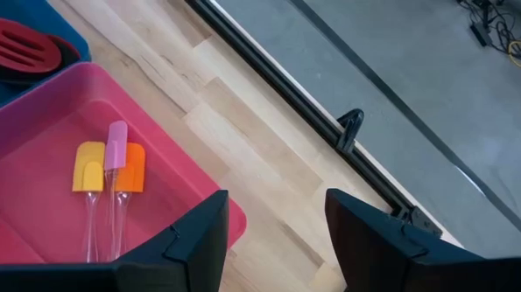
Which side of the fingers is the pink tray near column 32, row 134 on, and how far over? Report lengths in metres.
0.267 m to the left
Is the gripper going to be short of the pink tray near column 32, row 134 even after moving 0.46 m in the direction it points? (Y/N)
N
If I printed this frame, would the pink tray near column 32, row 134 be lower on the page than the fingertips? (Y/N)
N
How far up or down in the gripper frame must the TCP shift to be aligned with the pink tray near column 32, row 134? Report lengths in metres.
0.036 m down
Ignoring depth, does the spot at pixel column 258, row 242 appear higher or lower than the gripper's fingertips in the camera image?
lower
